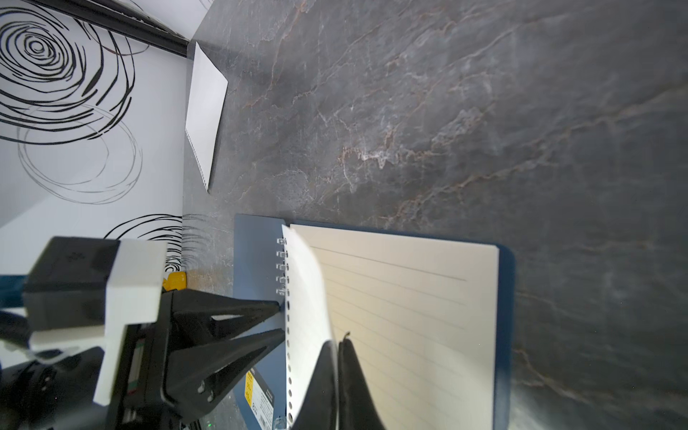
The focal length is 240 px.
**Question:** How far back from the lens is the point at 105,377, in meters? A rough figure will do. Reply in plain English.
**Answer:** 0.14 m from the camera.

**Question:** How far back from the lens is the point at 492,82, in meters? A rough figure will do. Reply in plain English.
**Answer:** 0.09 m from the camera.

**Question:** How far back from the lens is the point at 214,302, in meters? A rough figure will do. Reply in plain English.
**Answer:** 0.19 m from the camera.

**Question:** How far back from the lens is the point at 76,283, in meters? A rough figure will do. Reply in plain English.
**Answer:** 0.10 m from the camera.

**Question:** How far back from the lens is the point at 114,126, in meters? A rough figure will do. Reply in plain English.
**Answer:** 0.55 m from the camera.

